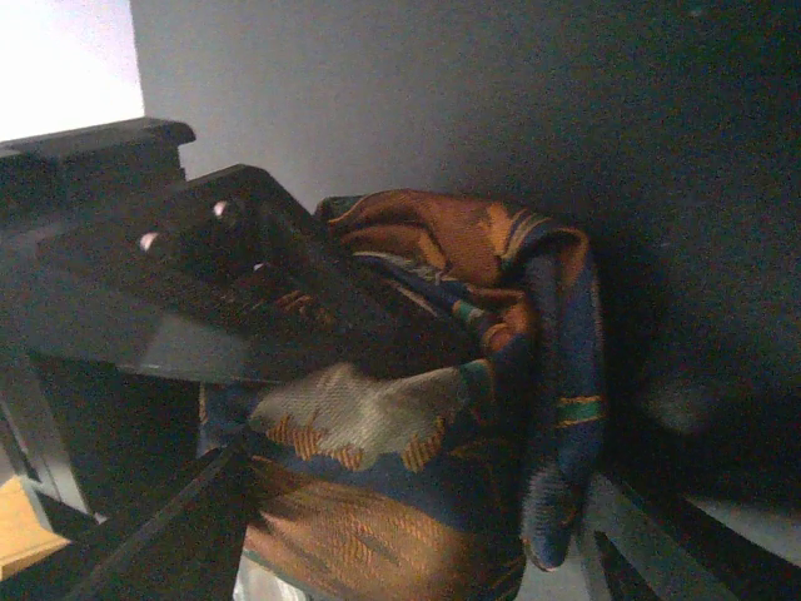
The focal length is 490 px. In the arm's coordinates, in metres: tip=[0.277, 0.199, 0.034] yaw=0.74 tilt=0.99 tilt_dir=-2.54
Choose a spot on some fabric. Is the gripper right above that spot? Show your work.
Fabric: at (418, 482)
Going straight down, the gripper lands at: (409, 472)
Gap right in the picture ~ 0.012 m
Gap up in the picture ~ 0.009 m, after correcting for the viewing angle (in raw pixels, the point is below the landing spot)
Picture right, in the arm's axes = (cos(yaw), sin(yaw)) = (cos(0.74), sin(0.74)) = (0.738, 0.674)
Picture up, in the arm's axes = (-sin(yaw), cos(yaw)) = (-0.674, 0.738)
Move = gap right * picture right + gap up * picture up = 0.012 * (0.738, 0.674) + 0.009 * (-0.674, 0.738) = (0.003, 0.015) m
Goal = tip + move = (0.277, 0.199) + (0.003, 0.015) = (0.280, 0.214) m
Distance to move = sqrt(0.003**2 + 0.015**2) = 0.015 m
Lined up (within 0.02 m)? 0.015 < 0.02, so yes
